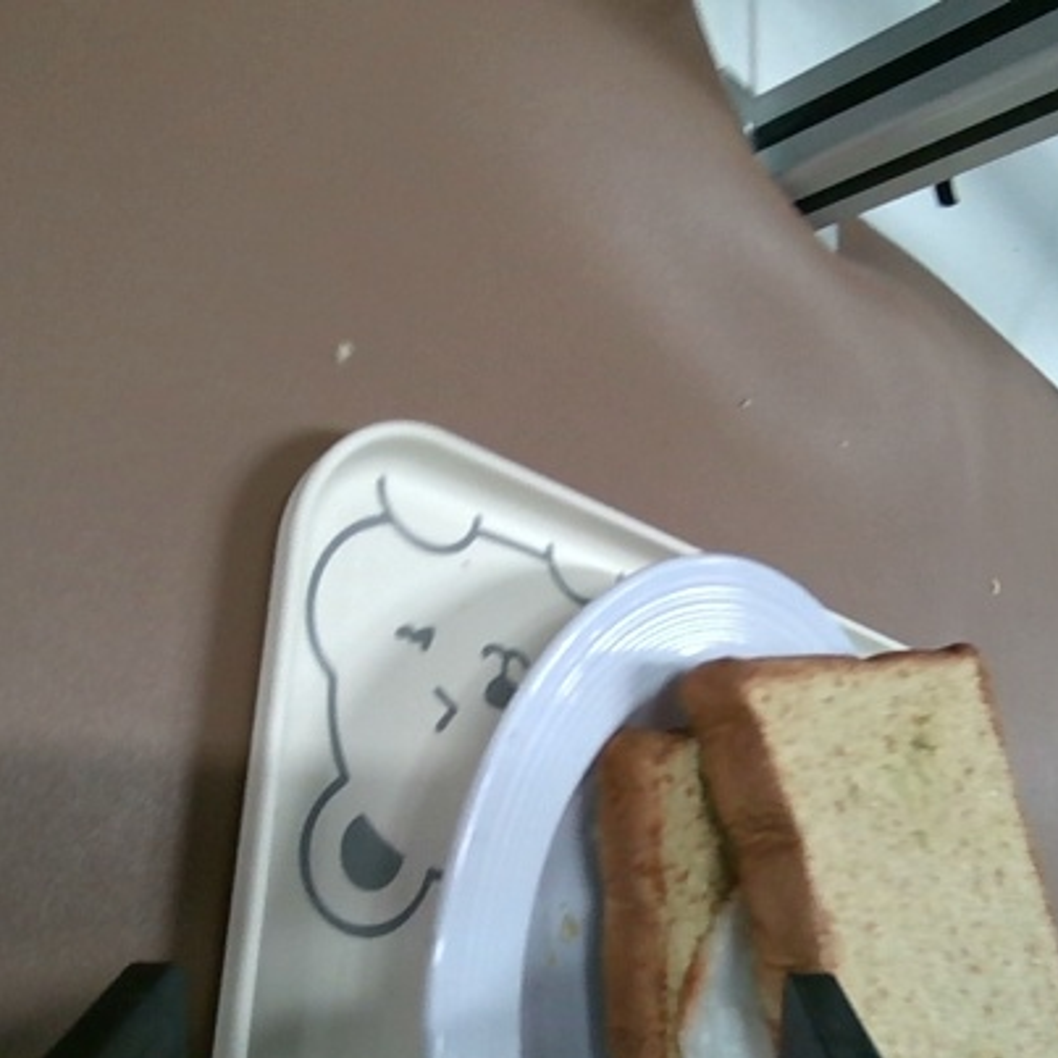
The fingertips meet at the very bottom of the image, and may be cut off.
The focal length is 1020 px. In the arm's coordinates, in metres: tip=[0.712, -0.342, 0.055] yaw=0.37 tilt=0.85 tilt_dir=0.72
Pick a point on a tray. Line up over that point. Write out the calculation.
Tray: pixel (431, 565)
Spot straight below the gripper: (282, 988)
Offset right in the picture ≈ 0.035 m
Offset up in the picture ≈ 0.093 m
Picture right, in the arm's axes = (cos(yaw), sin(yaw)) = (cos(0.37), sin(0.37)) = (0.932, 0.362)
Picture up, in the arm's axes = (-sin(yaw), cos(yaw)) = (-0.362, 0.932)
Move = offset right × picture right + offset up × picture up = 0.035 × (0.932, 0.362) + 0.093 × (-0.362, 0.932) = (-0.001, 0.099) m
New position = tip + move = (0.712, -0.342) + (-0.001, 0.099) = (0.711, -0.243) m
Length of the move = √((-0.001)² + 0.099²) = 0.099 m
Lined up already (within 0.02 m)? 0.099 ≥ 0.02, so no
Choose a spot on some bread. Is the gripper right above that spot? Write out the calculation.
Bread: pixel (859, 775)
Spot straight below the gripper: (282, 988)
Offset right in the picture ≈ 0.120 m
Offset up in the picture ≈ 0.041 m
Picture right, in the arm's axes = (cos(yaw), sin(yaw)) = (cos(0.37), sin(0.37)) = (0.932, 0.362)
Picture up, in the arm's axes = (-sin(yaw), cos(yaw)) = (-0.362, 0.932)
Move = offset right × picture right + offset up × picture up = 0.120 × (0.932, 0.362) + 0.041 × (-0.362, 0.932) = (0.097, 0.082) m
New position = tip + move = (0.712, -0.342) + (0.097, 0.082) = (0.809, -0.260) m
Length of the move = √(0.097² + 0.082²) = 0.127 m
Lined up (within 0.02 m)? 0.127 ≥ 0.02, so no
